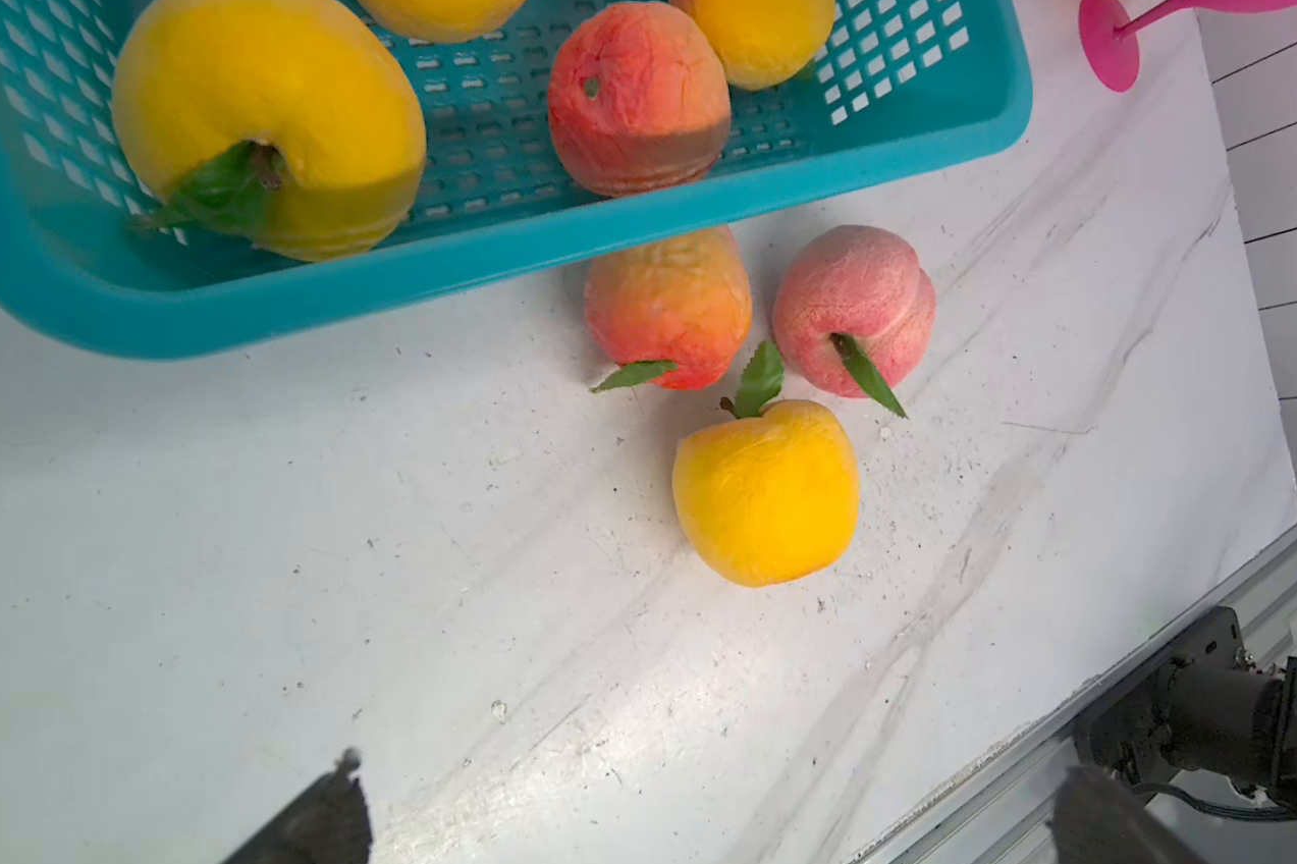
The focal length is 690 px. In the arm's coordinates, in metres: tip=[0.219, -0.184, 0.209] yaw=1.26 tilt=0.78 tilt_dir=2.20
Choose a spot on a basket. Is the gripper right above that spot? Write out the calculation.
Basket: at (425, 271)
Going straight down, the gripper lands at: (433, 614)
Offset right in the image ≈ -0.024 m
Offset up in the image ≈ 0.091 m
Image right, in the arm's axes = (cos(yaw), sin(yaw)) = (cos(1.26), sin(1.26)) = (0.306, 0.952)
Image up, in the arm's axes = (-sin(yaw), cos(yaw)) = (-0.952, 0.306)
Move = offset right * image right + offset up * image up = -0.024 * (0.306, 0.952) + 0.091 * (-0.952, 0.306) = (-0.094, 0.005) m
Target = tip + move = (0.219, -0.184) + (-0.094, 0.005) = (0.125, -0.179) m
Distance to move = sqrt((-0.094)^2 + 0.005^2) = 0.094 m
Lined up (within 0.02 m)? 0.094 >= 0.02, so no
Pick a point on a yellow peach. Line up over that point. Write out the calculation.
Yellow peach: at (766, 490)
Going straight down, the gripper lands at: (433, 614)
Offset right in the image ≈ 0.103 m
Offset up in the image ≈ 0.043 m
Image right, in the arm's axes = (cos(yaw), sin(yaw)) = (cos(1.26), sin(1.26)) = (0.306, 0.952)
Image up, in the arm's axes = (-sin(yaw), cos(yaw)) = (-0.952, 0.306)
Move = offset right * image right + offset up * image up = 0.103 * (0.306, 0.952) + 0.043 * (-0.952, 0.306) = (-0.009, 0.111) m
Target = tip + move = (0.219, -0.184) + (-0.009, 0.111) = (0.210, -0.073) m
Distance to move = sqrt((-0.009)^2 + 0.111^2) = 0.111 m
Lined up to begin with (within 0.02 m)? 0.111 >= 0.02, so no
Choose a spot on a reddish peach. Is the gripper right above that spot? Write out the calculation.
Reddish peach: at (669, 307)
Going straight down, the gripper lands at: (433, 614)
Offset right in the image ≈ 0.065 m
Offset up in the image ≈ 0.104 m
Image right, in the arm's axes = (cos(yaw), sin(yaw)) = (cos(1.26), sin(1.26)) = (0.306, 0.952)
Image up, in the arm's axes = (-sin(yaw), cos(yaw)) = (-0.952, 0.306)
Move = offset right * image right + offset up * image up = 0.065 * (0.306, 0.952) + 0.104 * (-0.952, 0.306) = (-0.079, 0.094) m
Target = tip + move = (0.219, -0.184) + (-0.079, 0.094) = (0.140, -0.090) m
Distance to move = sqrt((-0.079)^2 + 0.094^2) = 0.123 m
Lined up (within 0.02 m)? 0.123 >= 0.02, so no
